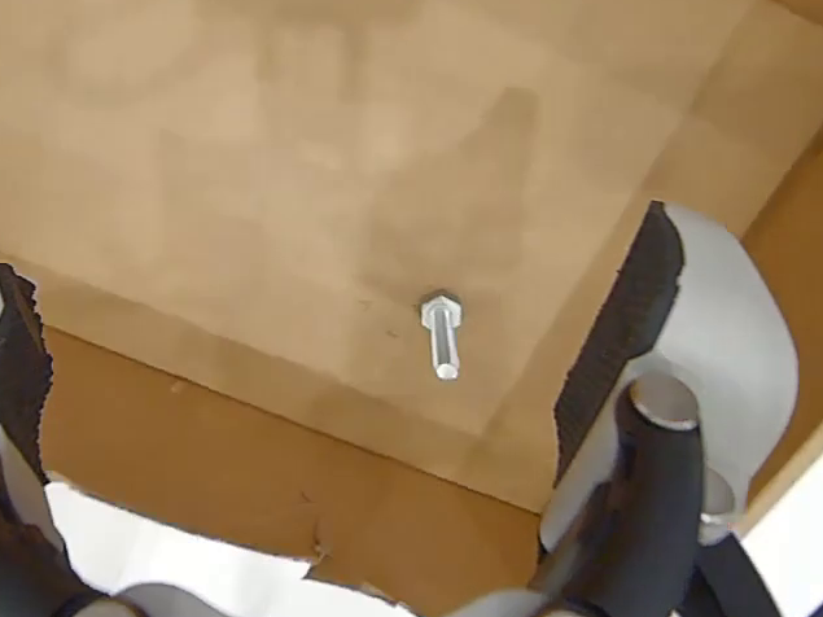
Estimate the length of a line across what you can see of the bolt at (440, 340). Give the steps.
Actual span ≈ 2.9 cm
Edges: (440, 293), (440, 379)
Span in pixels = 379 - 293 = 86 px
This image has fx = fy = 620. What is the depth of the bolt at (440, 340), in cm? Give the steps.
Depth = focal length × actual span / span in pixels = 620 × 2.9 / 86 = 20.9 cm
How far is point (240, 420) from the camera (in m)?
0.23
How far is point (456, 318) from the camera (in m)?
0.21
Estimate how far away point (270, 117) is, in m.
0.20
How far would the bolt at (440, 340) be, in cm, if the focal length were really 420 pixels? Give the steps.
Depth = focal length × actual span / span in pixels = 420 × 2.9 / 86 = 14.2 cm
